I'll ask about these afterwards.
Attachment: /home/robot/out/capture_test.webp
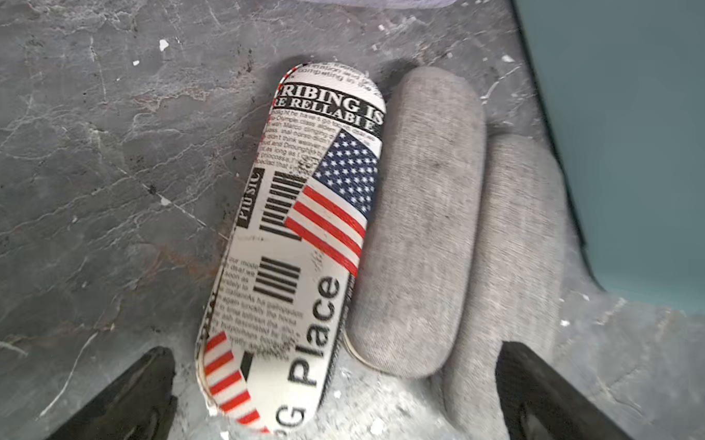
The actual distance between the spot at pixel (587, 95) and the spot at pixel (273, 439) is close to 26.0 centimetres.
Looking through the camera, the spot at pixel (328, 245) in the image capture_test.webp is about 15.6 centimetres away.
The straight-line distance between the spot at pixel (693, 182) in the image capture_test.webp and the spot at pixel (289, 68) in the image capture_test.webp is 22.2 centimetres.
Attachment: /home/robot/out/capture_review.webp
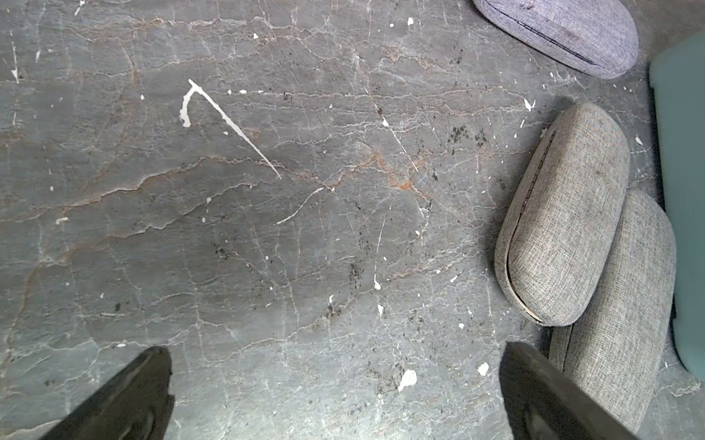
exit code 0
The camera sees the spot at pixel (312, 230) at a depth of 19.6 centimetres.
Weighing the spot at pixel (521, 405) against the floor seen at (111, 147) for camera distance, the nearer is the spot at pixel (521, 405).
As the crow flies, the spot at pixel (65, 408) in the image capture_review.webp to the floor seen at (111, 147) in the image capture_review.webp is 10.7 centimetres.
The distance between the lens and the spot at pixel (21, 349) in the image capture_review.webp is 14.6 centimetres.
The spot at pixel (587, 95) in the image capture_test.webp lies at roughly 22.3 centimetres from the camera.
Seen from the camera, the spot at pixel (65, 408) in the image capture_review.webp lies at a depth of 15.0 centimetres.
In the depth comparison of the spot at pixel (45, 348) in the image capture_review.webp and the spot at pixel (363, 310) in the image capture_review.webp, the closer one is the spot at pixel (45, 348) in the image capture_review.webp.
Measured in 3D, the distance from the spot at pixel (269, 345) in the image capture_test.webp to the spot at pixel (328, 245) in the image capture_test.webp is 4.5 centimetres.
